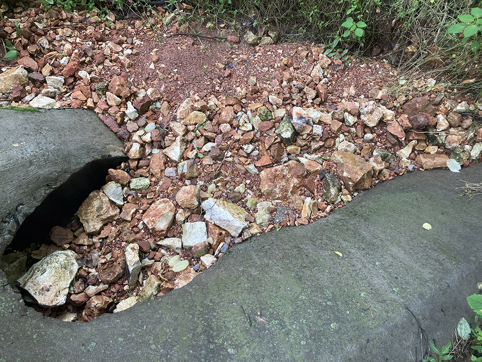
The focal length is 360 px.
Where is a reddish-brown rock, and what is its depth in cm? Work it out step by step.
Pixel: (282, 180)
Edges: (261, 189), (305, 170)
Size in the image = √((305 − 261)² + (189 − 170)²) = 48 px
Physical size ≈ 19.1 cm
Depth = focal length × physical size / size in the image = 360 × 19.1 / 48 = 143.3 cm
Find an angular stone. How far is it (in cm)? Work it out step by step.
Pixel: (50, 278)
Edges: (32, 296), (74, 252)
Size in the image = √((74 − 32)² + (296 − 252)²) = 61 px
Physical size ≈ 19.7 cm
Depth = focal length × physical size / size in the image = 360 × 19.7 / 61 = 116.3 cm
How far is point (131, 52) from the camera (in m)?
1.74
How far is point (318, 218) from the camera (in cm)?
135.7
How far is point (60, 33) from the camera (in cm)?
167.3
